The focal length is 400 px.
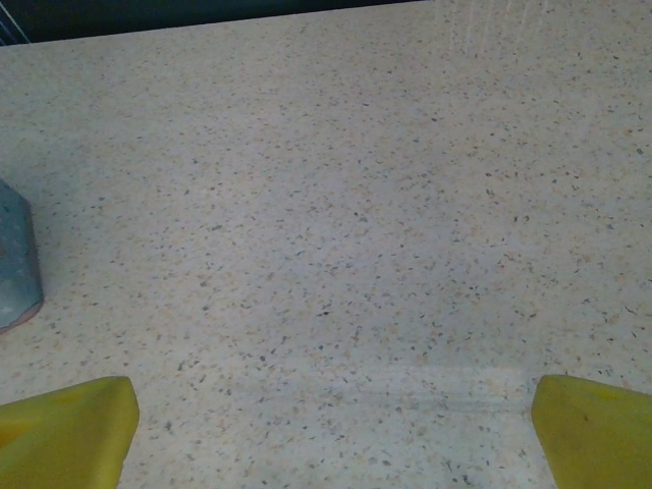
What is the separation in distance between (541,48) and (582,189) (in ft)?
0.52

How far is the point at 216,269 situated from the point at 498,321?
172mm

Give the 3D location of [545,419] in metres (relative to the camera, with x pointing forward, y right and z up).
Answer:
(0.090, 0.050, -0.039)

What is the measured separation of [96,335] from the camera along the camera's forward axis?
0.24 meters

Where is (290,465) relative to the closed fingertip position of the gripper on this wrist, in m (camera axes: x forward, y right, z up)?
(0.097, -0.019, -0.069)

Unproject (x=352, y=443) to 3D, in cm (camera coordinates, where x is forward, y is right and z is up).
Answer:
(19.1, 1.2, -9.4)

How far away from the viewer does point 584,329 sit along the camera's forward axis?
205mm

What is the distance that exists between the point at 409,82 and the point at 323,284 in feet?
0.66

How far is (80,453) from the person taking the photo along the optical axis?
76 millimetres

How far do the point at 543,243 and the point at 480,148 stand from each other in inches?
3.42

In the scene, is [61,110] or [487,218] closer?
[487,218]

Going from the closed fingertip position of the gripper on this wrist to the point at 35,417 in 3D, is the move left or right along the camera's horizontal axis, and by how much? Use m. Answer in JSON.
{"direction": "left", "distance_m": 0.055}

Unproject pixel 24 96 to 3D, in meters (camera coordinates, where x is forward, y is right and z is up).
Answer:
(0.415, -0.318, 0.160)

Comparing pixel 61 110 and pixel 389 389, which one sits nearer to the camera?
pixel 389 389

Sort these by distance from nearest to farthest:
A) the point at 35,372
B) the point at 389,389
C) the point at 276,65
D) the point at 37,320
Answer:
the point at 389,389 < the point at 35,372 < the point at 37,320 < the point at 276,65

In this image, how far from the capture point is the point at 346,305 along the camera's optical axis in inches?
9.14

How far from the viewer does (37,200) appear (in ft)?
1.06

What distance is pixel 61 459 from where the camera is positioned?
71mm

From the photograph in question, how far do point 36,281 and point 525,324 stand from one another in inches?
12.09

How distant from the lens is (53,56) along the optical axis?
1.493 feet

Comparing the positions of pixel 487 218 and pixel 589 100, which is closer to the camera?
pixel 487 218

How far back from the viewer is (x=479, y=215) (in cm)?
25.3

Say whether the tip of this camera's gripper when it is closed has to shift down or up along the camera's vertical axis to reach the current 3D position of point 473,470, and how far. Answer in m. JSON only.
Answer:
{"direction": "down", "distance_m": 0.066}

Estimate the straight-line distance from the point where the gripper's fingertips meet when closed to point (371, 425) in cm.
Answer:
11.6

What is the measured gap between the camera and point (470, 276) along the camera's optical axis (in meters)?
0.23

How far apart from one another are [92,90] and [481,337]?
1.407ft

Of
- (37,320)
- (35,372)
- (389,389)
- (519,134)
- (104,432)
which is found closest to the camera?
(104,432)
